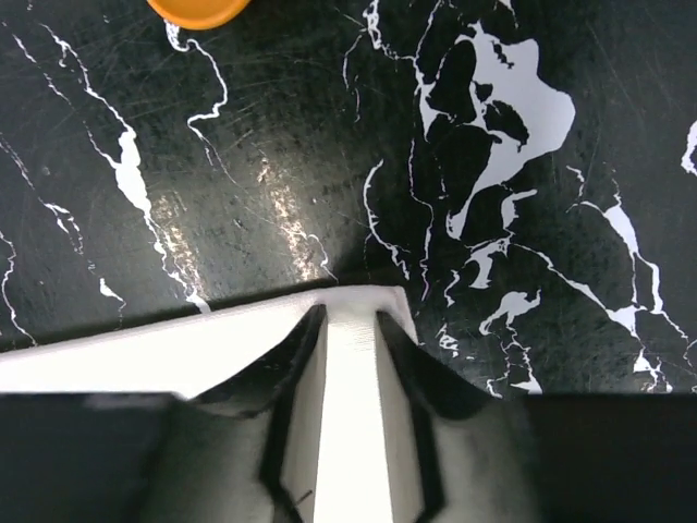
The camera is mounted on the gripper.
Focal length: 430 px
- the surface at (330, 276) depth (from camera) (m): 0.15
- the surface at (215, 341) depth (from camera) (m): 0.17
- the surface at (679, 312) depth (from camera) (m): 0.13
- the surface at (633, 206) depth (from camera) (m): 0.12
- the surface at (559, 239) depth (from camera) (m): 0.13
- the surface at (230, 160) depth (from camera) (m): 0.14
